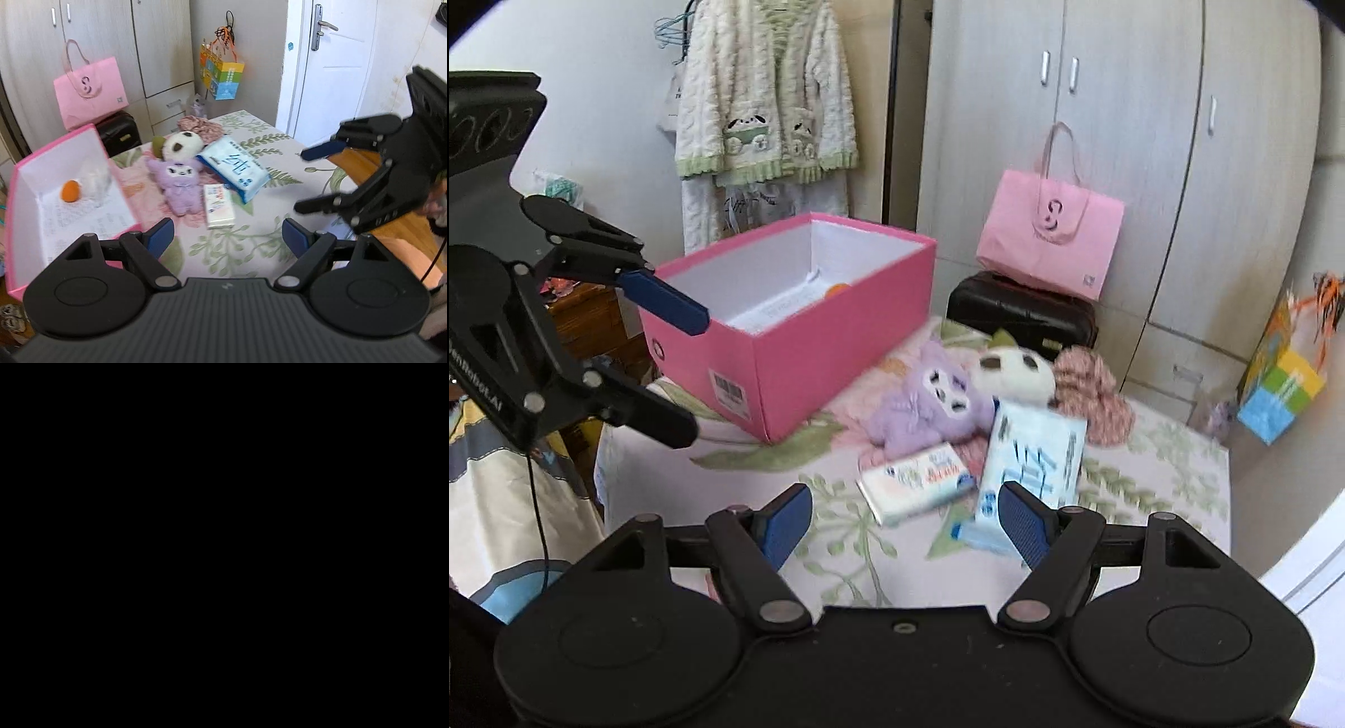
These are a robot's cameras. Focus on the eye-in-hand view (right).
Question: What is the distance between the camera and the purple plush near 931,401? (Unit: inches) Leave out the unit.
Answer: 14

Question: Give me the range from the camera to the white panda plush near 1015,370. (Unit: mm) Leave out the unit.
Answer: 359

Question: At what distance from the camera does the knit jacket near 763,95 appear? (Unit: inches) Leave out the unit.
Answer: 33

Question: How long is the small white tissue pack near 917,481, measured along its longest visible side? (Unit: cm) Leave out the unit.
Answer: 8

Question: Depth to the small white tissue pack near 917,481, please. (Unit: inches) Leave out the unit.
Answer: 12

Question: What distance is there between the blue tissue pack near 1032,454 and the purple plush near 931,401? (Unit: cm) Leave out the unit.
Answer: 9

